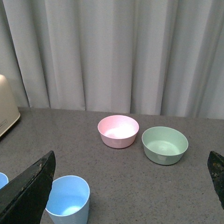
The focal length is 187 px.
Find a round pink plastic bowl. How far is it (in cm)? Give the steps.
Location: (118, 131)
Edge pixels: (99, 131), (138, 131)
Apparent span = 138 − 99 = 39 px
Real span ≈ 11.3 cm
Distance = focal length × real span / apparent span = 187 × 11.3 / 39 = 54.2 cm
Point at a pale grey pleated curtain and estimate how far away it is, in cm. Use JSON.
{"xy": [117, 51], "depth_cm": 57.3}
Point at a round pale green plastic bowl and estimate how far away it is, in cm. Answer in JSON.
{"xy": [164, 145], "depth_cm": 52.7}
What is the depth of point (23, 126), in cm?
62.5
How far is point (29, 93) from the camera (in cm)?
69.7
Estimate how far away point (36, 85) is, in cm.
67.1
